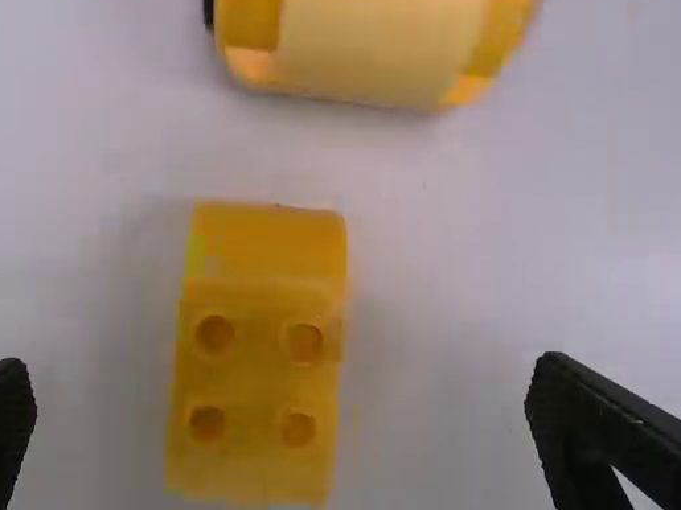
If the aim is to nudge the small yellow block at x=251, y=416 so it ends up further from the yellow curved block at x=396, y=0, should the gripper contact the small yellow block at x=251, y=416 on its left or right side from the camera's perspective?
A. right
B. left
A
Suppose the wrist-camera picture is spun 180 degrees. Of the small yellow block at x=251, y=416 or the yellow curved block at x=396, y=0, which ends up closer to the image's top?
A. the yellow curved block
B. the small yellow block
B
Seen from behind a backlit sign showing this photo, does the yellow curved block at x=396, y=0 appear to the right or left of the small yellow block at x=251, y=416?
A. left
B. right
A
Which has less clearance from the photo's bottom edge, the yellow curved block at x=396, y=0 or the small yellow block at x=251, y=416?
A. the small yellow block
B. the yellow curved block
A
